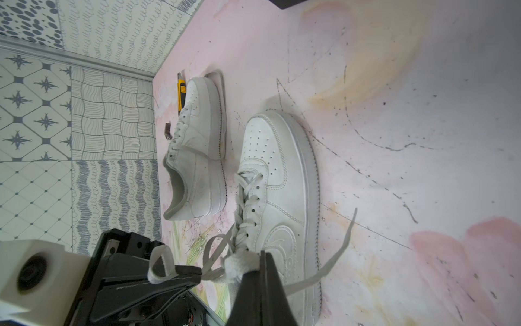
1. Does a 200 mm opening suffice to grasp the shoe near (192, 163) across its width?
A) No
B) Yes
B)
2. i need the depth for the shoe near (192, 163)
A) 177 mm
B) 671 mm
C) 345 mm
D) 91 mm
C)
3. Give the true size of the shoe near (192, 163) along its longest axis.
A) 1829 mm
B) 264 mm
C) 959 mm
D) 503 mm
B)
